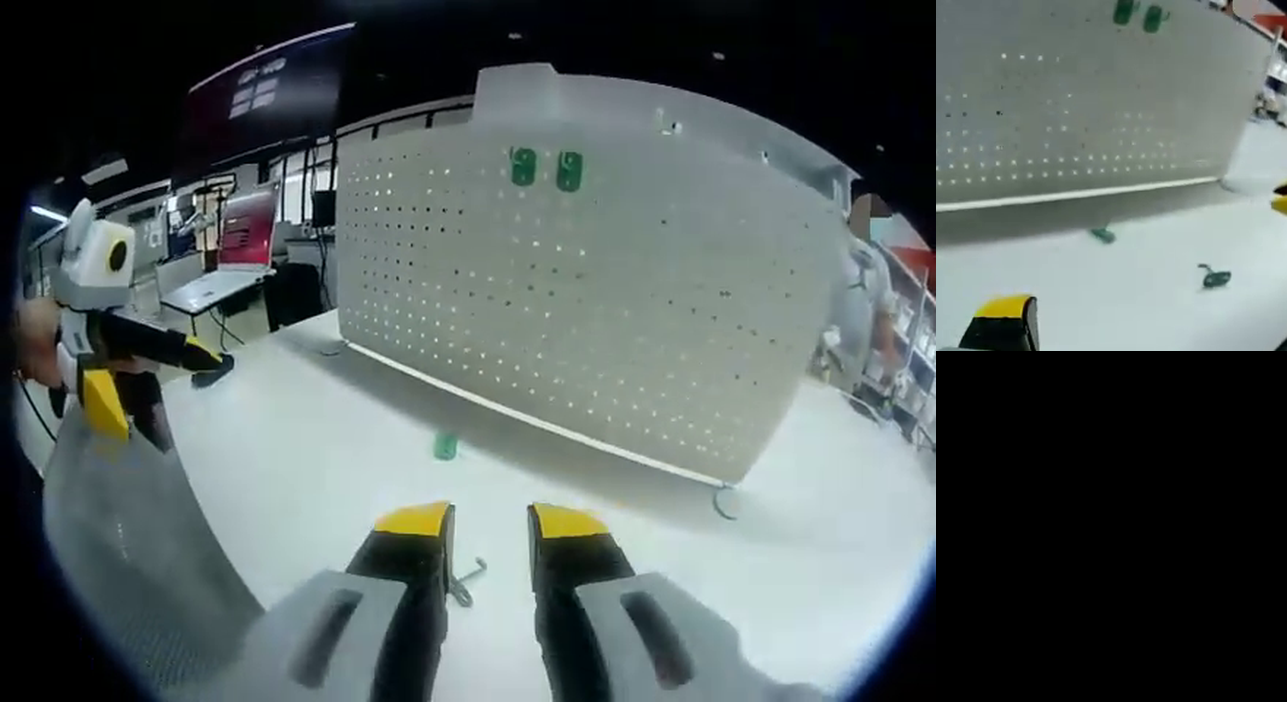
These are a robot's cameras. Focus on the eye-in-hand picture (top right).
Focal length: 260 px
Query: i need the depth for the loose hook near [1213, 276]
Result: Roughly 0.304 metres.
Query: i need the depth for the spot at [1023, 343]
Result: Roughly 0.074 metres.
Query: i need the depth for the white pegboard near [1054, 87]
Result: Roughly 0.344 metres.
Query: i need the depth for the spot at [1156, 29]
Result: Roughly 0.348 metres.
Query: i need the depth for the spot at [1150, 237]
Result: Roughly 0.391 metres.
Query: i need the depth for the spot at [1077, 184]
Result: Roughly 0.447 metres.
